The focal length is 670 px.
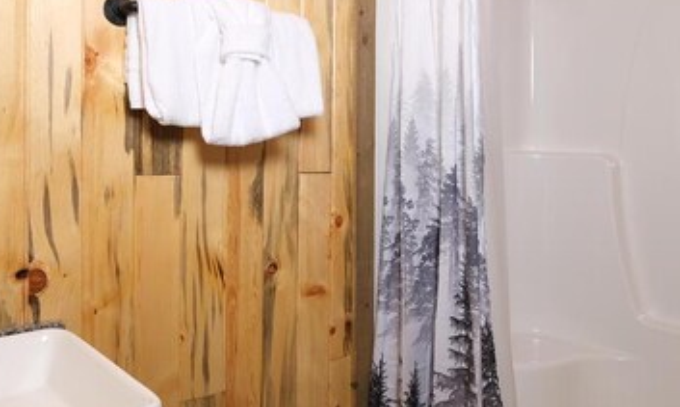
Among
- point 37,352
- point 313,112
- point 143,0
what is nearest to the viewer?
point 37,352

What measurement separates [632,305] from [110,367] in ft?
6.06

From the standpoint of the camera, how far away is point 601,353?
2.36 meters

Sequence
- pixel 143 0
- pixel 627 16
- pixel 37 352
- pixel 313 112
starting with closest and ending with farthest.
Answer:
pixel 37 352 → pixel 143 0 → pixel 313 112 → pixel 627 16

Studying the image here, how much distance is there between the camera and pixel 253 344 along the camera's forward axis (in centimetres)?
179

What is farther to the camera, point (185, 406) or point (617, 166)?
point (617, 166)

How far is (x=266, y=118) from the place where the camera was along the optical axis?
161 centimetres

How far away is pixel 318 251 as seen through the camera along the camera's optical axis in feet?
6.36

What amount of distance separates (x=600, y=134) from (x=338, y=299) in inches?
45.0

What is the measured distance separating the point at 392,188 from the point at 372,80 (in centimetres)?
34

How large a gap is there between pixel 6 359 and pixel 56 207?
1.21ft

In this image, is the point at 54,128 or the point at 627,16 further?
the point at 627,16

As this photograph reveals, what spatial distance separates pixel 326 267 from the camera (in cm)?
196

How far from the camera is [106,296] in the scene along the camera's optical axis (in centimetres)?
150

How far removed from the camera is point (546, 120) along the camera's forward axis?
8.51ft

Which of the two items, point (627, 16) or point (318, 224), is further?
point (627, 16)

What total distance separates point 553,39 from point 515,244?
779mm

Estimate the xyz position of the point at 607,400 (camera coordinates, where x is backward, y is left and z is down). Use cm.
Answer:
(-233, -88, 65)

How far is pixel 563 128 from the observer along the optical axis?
2.54 m

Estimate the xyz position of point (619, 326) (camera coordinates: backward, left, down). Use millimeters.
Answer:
(-2355, -931, 411)

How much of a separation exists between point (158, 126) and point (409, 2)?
2.76 feet

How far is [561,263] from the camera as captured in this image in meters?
2.51

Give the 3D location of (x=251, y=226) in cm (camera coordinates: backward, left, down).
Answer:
(-177, 24, 6)
